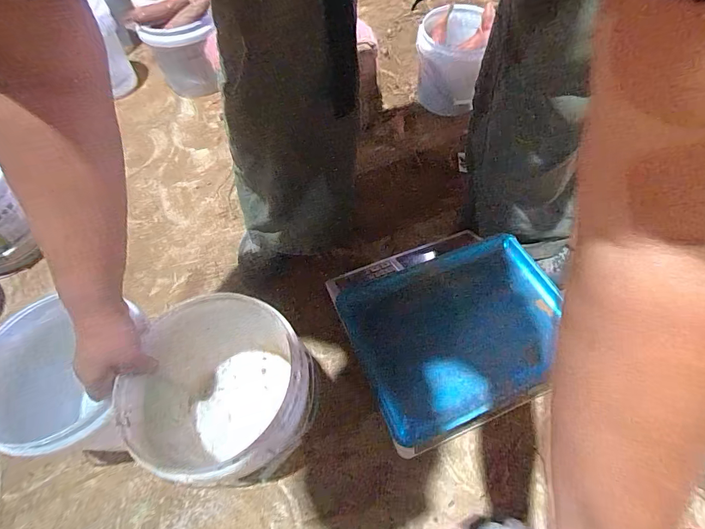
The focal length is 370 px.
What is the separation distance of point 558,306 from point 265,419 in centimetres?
48.9

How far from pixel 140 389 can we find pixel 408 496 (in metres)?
0.402

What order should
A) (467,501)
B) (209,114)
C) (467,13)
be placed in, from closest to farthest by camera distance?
(467,501) → (467,13) → (209,114)

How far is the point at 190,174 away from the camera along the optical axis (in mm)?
929

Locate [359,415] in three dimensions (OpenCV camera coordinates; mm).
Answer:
(11, 252, 609)

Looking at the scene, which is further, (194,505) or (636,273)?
(194,505)

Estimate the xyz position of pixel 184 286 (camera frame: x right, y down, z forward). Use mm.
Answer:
(-343, 44, 745)

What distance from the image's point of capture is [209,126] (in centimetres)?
103.1

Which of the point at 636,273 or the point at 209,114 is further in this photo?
the point at 209,114

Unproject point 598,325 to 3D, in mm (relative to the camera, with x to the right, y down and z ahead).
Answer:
(133, 33, 198)

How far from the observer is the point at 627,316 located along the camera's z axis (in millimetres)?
181

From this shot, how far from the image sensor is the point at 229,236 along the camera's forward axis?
32.13 inches

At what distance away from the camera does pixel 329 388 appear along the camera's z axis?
2.049ft

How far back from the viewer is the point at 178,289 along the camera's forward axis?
2.419 ft

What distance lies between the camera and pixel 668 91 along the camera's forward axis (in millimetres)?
124

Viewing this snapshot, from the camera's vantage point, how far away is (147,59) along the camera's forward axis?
1202mm

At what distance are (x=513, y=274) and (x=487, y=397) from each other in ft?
0.709

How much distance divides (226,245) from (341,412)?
432mm

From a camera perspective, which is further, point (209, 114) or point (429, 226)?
point (209, 114)

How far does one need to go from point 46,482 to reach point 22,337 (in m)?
0.236

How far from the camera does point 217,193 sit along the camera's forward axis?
88.1cm

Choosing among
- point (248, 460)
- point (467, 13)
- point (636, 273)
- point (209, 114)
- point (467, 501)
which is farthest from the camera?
point (209, 114)

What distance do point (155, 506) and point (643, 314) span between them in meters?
0.647
